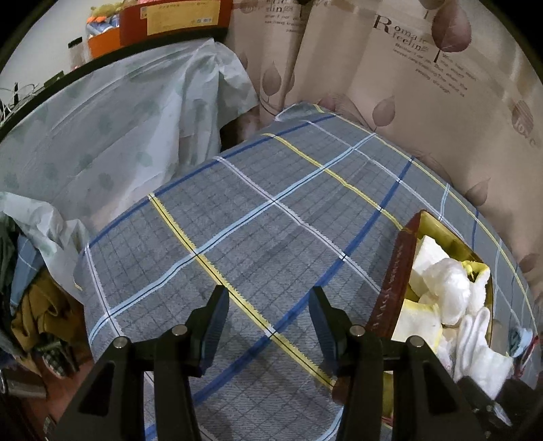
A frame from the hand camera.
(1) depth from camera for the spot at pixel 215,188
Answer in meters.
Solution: ~0.24 meters
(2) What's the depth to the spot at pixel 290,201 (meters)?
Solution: ~0.25 meters
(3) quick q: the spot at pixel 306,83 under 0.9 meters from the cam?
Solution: Yes
